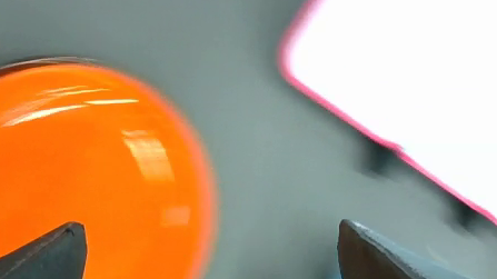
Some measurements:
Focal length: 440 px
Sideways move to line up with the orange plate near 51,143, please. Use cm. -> 8.5 cm to the left.
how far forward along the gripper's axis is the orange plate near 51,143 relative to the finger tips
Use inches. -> Approximately 3.1 in.
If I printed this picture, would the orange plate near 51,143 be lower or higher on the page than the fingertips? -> Higher.
